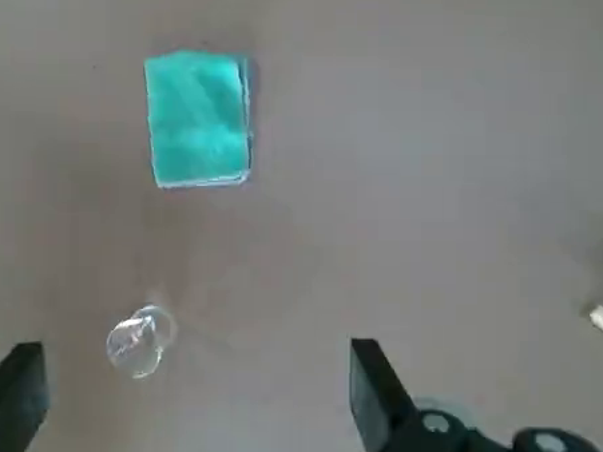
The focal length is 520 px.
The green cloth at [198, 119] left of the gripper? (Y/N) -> Y.
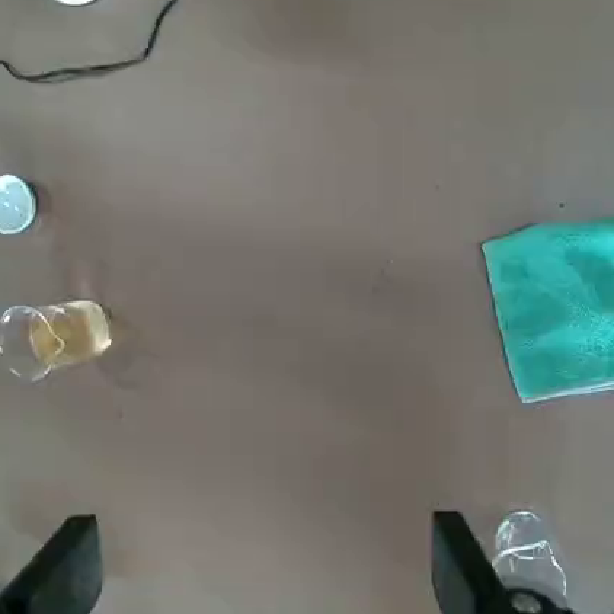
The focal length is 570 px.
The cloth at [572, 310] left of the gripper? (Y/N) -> N.
